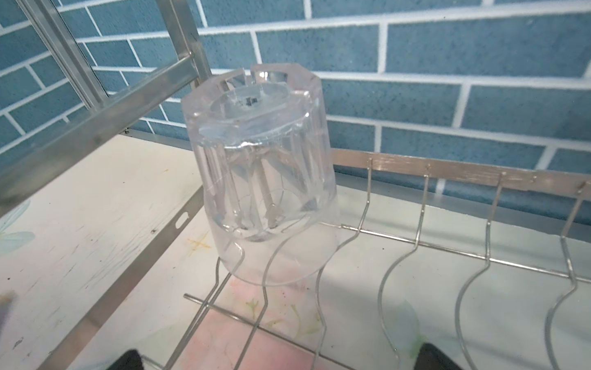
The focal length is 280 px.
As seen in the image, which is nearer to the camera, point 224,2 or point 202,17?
point 224,2

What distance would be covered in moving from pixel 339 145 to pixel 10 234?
0.414m

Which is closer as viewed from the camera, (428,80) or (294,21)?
(428,80)

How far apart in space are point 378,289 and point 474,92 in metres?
0.155

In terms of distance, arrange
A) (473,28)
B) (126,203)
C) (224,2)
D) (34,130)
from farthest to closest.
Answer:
1. (34,130)
2. (126,203)
3. (224,2)
4. (473,28)

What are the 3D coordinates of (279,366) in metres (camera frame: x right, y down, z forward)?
(-0.011, 0.110, 0.172)

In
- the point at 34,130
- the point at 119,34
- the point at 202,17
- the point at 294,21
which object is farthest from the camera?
the point at 34,130

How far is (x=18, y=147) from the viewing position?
408 millimetres

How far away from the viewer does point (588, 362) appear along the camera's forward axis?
157mm

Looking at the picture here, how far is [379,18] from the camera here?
8.74 inches

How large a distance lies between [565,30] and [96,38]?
1.715ft

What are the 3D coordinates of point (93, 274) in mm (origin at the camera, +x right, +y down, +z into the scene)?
(-198, 82, 251)

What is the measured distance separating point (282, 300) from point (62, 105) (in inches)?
19.90

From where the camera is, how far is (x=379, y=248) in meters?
0.228

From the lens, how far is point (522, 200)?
0.252 meters

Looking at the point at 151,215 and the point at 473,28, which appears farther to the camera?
the point at 151,215

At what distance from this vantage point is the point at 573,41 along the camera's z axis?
182 mm

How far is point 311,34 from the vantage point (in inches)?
9.96

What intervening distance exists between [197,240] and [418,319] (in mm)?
195

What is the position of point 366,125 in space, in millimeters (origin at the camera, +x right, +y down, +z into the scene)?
(69, -53, 281)

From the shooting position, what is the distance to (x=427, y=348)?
9.0cm

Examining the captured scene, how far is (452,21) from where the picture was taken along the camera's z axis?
0.666 ft

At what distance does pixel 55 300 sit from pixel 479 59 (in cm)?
39.5
